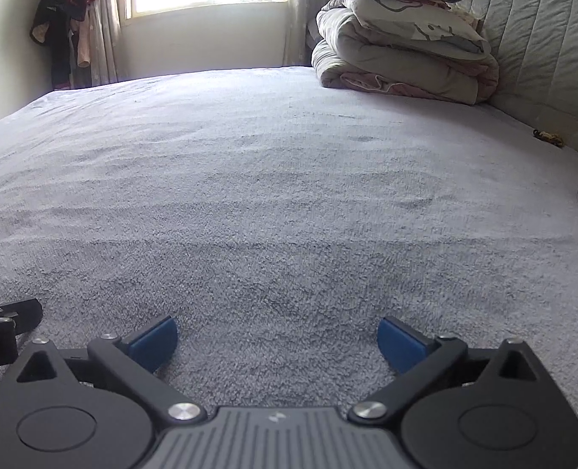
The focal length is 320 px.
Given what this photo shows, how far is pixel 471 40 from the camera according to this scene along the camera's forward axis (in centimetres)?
62.3

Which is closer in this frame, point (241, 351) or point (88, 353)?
point (88, 353)

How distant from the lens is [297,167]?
0.302 m

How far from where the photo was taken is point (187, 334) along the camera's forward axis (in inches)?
5.36

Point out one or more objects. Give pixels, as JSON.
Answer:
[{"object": "padded headboard", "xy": [556, 41]}]

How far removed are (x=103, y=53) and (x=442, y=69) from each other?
2314 millimetres

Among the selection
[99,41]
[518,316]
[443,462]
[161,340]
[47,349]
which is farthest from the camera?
[99,41]

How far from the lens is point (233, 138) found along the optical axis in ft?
1.242

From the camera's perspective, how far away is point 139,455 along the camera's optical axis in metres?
0.039

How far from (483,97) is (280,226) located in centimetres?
90.5

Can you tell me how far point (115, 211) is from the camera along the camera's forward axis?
233mm

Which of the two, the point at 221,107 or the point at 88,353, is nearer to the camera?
the point at 88,353

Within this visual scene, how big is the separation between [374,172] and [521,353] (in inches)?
9.89

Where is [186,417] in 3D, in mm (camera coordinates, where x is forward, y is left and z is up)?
(53, 20, -36)

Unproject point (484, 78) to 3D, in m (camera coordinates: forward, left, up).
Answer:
(0.723, -0.591, 0.471)

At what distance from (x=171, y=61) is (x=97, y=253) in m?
2.479

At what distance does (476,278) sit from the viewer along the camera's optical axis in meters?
0.170

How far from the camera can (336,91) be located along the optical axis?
2.362ft
